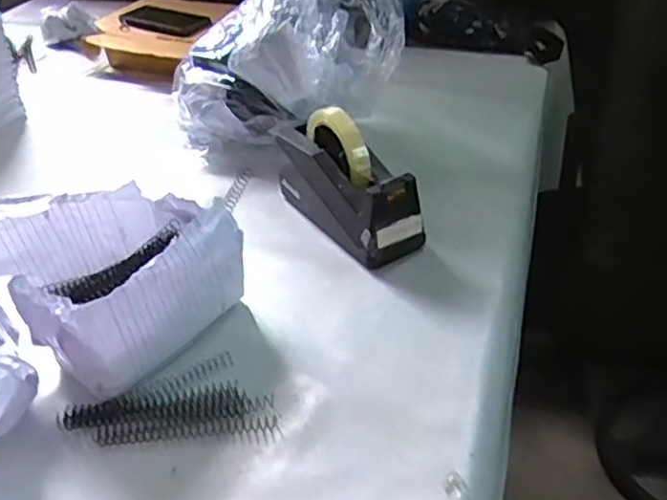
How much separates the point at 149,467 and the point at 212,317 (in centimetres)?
15.2

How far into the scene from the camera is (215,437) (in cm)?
53.7

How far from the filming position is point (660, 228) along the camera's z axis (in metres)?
1.385

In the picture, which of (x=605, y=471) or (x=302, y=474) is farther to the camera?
(x=605, y=471)

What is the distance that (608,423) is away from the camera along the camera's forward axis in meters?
1.559

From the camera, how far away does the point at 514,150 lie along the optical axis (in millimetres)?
928

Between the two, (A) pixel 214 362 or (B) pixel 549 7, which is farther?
(B) pixel 549 7

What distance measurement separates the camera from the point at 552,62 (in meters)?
1.142

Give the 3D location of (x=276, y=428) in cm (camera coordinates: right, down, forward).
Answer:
(-4.7, 14.9, 54.2)

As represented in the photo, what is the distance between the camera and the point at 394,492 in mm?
487

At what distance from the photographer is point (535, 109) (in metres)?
1.007

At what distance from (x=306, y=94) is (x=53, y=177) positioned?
44.5cm

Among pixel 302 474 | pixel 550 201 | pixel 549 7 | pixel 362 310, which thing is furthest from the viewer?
pixel 550 201

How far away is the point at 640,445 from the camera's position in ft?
5.036

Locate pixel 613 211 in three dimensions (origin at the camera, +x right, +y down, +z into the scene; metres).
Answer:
(0.608, -0.083, 1.430)

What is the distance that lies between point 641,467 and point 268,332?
1.172 m

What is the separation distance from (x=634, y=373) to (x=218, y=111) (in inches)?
47.79

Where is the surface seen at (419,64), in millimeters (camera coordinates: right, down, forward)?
(144, -309, 1099)

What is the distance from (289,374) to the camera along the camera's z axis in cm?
59.1

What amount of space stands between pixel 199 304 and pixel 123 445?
136mm

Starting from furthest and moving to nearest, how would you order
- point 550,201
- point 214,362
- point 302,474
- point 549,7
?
point 550,201, point 549,7, point 214,362, point 302,474

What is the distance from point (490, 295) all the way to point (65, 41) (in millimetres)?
1133

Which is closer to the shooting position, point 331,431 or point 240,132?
point 331,431
